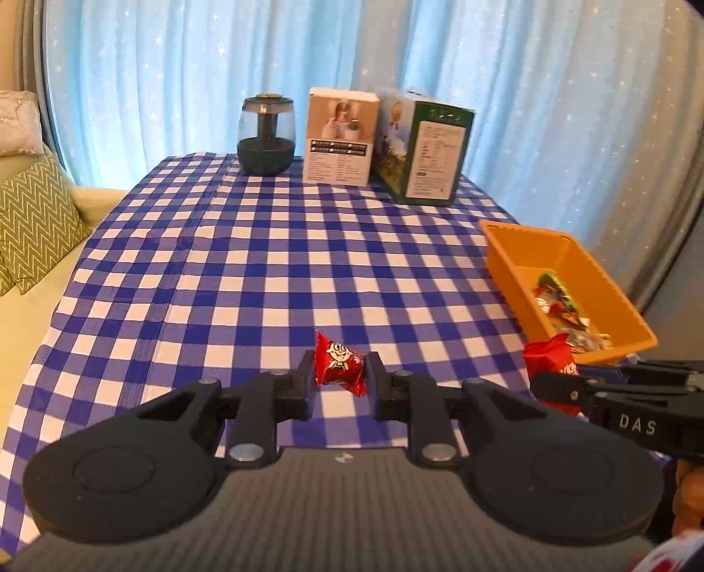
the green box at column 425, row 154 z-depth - 554 mm.
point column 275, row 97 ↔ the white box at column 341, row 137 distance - 168 mm.
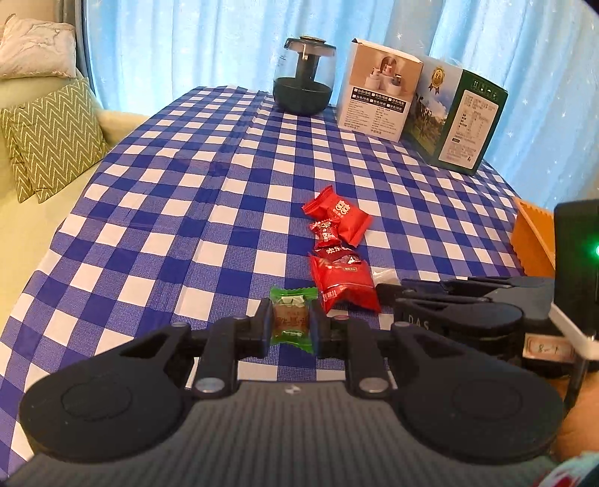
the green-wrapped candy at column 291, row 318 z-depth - 139 mm.
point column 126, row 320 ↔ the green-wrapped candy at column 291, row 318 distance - 139 mm.
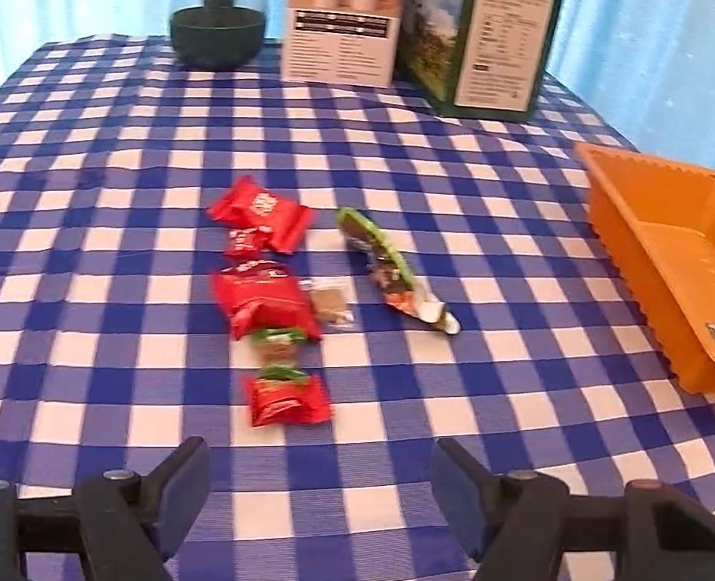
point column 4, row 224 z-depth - 394 mm.
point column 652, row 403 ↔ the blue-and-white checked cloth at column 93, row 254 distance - 413 mm.
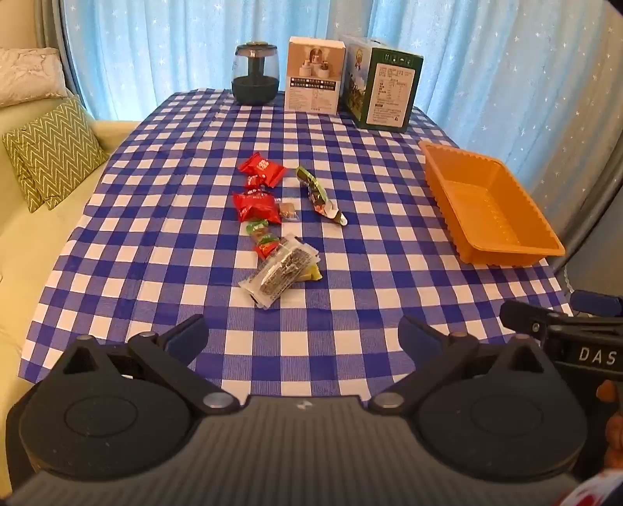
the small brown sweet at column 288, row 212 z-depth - 403 mm.
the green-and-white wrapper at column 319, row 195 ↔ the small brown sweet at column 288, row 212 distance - 51 mm.
